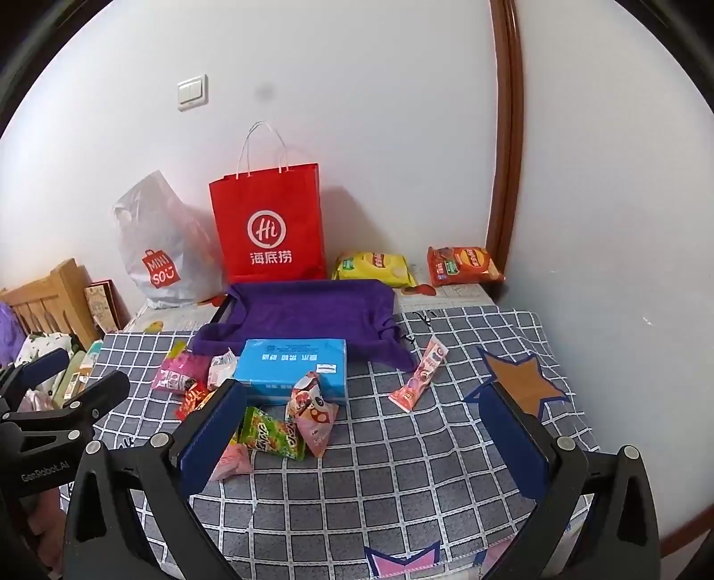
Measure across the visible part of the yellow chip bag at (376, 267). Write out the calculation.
True size ≈ 17.1 cm
Opposite edges: (336, 263), (409, 272)
Apparent size = sqrt((409 - 336)^2 + (272 - 263)^2) = 74 px
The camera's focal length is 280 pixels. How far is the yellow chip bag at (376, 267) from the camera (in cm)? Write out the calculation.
Depth = focal length * true size / apparent size = 280 * 17.1 / 74 = 64.7 cm
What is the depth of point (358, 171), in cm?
60.8
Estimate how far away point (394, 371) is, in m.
0.418
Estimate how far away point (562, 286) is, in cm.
47.6
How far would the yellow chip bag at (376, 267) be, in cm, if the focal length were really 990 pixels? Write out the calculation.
Depth = focal length * true size / apparent size = 990 * 17.1 / 74 = 228.8 cm
